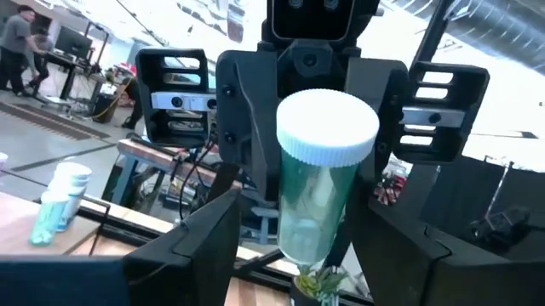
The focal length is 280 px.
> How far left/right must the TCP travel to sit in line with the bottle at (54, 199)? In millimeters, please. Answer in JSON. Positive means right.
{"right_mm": -275}
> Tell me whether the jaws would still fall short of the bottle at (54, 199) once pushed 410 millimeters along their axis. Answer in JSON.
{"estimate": false}
